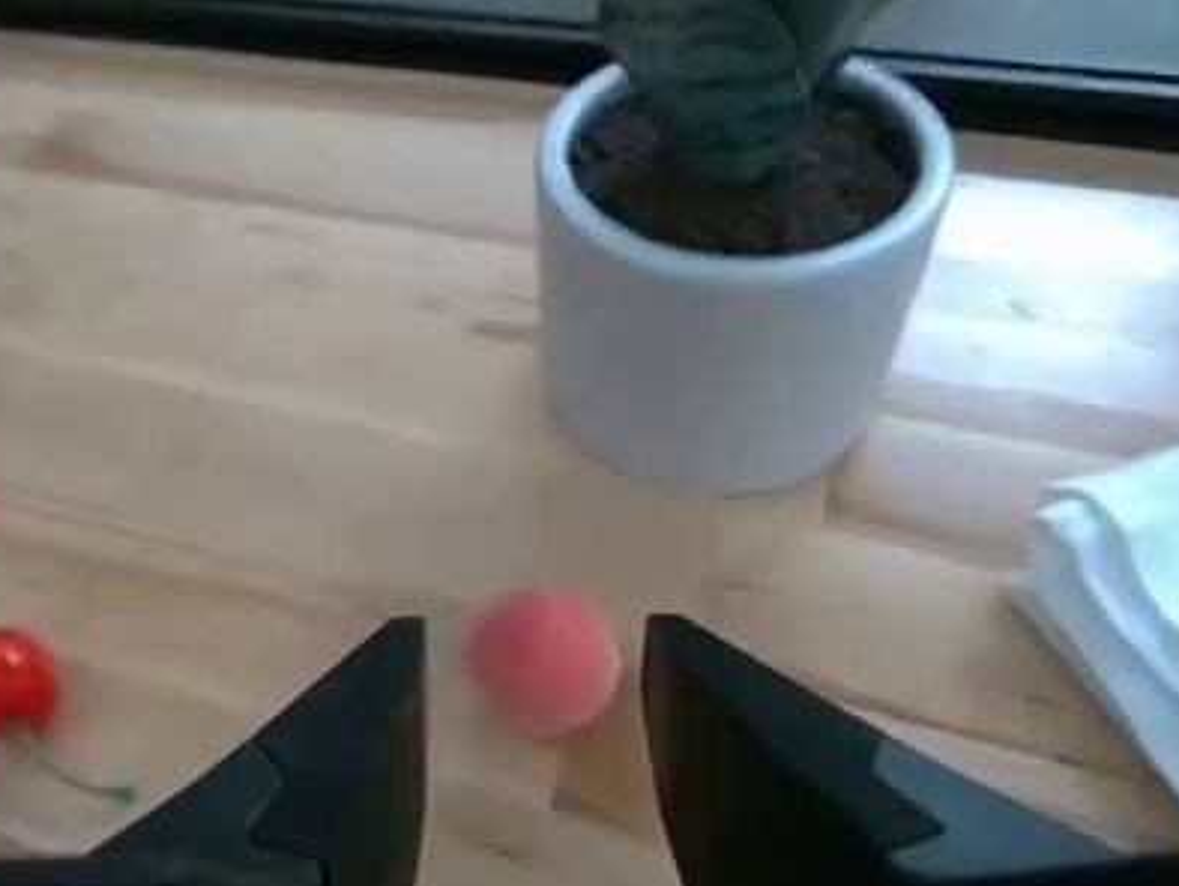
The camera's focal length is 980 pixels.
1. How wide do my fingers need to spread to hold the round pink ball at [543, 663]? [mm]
roughly 30 millimeters
